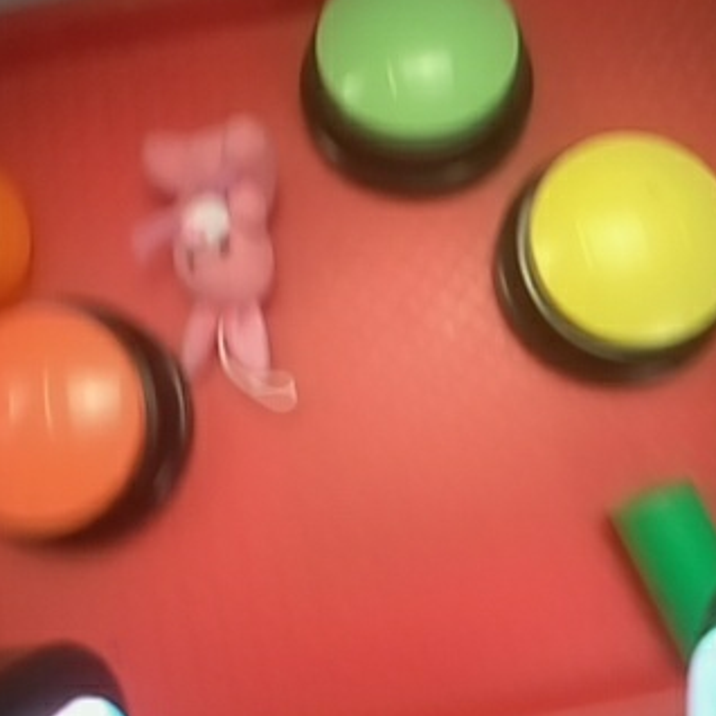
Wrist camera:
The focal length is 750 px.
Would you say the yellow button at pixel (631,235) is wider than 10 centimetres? no
